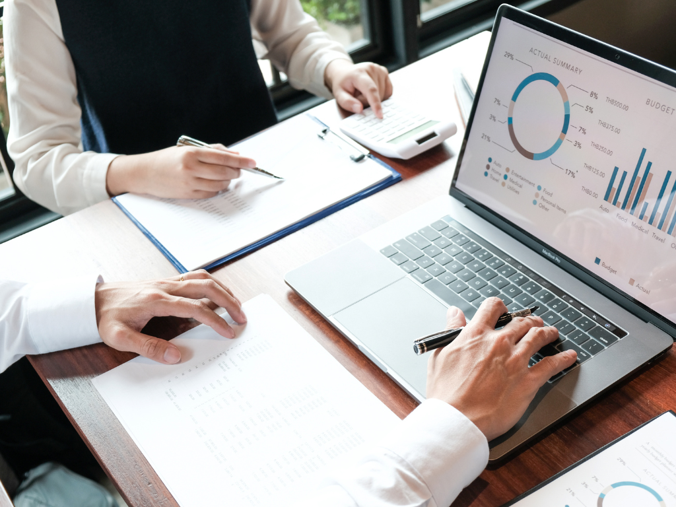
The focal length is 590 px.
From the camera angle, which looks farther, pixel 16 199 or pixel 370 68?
pixel 16 199

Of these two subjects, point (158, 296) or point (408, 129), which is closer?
point (158, 296)

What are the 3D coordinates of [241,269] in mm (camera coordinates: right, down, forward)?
(-155, 25, 945)

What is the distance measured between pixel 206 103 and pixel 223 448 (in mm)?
1034

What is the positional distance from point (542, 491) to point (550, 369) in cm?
14

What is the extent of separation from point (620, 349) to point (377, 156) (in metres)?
0.60

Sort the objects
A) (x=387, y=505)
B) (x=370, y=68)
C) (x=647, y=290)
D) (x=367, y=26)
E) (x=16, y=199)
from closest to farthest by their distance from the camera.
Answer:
(x=387, y=505)
(x=647, y=290)
(x=370, y=68)
(x=16, y=199)
(x=367, y=26)

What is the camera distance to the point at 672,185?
0.69 metres

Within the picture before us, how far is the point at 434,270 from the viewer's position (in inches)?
34.2

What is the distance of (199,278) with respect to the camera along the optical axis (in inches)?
34.4

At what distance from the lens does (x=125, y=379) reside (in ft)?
2.57

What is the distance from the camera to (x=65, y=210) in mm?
1293

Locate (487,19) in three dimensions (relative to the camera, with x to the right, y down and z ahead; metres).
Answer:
(0.67, -1.04, 2.64)

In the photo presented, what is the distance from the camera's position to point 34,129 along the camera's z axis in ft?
4.02

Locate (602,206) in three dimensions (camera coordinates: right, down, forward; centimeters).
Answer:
(34, -6, 77)

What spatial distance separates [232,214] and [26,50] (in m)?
0.56

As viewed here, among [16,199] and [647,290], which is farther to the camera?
[16,199]

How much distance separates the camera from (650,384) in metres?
0.70

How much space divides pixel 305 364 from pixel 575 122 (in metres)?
0.47

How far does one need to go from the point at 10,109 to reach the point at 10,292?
1.78 ft

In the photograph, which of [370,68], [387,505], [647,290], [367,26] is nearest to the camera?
[387,505]

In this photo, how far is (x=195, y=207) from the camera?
108 centimetres

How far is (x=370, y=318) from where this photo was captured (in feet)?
2.65
